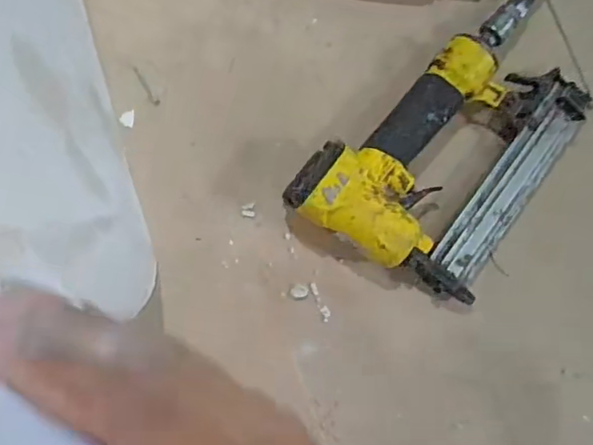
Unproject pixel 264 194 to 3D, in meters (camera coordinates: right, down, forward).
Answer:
(-0.028, -0.024, 0.499)

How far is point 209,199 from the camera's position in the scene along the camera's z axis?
494mm

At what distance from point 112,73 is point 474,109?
12.59 inches

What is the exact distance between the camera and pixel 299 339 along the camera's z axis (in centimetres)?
49.2

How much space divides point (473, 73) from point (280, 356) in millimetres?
281

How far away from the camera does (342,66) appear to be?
0.504 m

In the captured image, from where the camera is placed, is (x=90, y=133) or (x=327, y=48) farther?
(x=327, y=48)

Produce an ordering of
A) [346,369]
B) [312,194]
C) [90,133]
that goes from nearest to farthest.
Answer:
[90,133], [312,194], [346,369]

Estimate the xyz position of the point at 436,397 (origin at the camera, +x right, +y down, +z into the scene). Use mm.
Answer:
(120, 151, 506)

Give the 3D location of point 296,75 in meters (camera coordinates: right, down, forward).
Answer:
(0.000, -0.127, 0.502)

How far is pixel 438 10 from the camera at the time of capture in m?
0.515

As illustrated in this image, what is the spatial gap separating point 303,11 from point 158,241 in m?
0.236

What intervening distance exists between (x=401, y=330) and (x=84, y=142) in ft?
0.981

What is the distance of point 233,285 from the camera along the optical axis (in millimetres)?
491

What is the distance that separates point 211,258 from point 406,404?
0.207 metres

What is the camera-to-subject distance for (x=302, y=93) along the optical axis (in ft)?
1.644

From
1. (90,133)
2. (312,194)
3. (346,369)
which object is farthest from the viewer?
(346,369)

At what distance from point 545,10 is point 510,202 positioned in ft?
0.579

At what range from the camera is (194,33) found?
507mm

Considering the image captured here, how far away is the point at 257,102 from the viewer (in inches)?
19.74

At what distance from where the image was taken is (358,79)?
50.1 centimetres

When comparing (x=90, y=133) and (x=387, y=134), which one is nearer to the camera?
(x=90, y=133)
